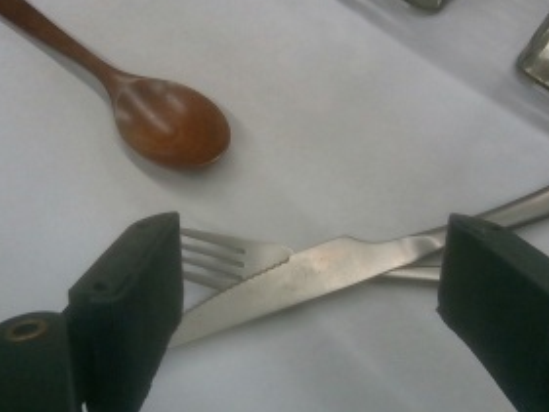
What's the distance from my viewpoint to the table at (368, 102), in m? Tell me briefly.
Close to 0.213 m.
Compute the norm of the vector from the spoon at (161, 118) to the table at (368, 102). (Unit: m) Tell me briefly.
~0.101 m
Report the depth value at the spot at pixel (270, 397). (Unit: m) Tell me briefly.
Roughly 0.162 m.
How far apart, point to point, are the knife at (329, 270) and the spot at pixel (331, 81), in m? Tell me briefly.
0.101 m
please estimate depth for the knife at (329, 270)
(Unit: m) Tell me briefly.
Depth: 0.172 m.
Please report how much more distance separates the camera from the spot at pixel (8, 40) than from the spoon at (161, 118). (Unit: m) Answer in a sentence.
The gap is 0.045 m.
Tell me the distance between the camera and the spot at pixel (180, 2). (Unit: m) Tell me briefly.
Maybe 0.241 m.
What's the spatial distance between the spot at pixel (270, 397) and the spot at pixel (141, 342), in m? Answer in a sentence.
I get 0.105 m.
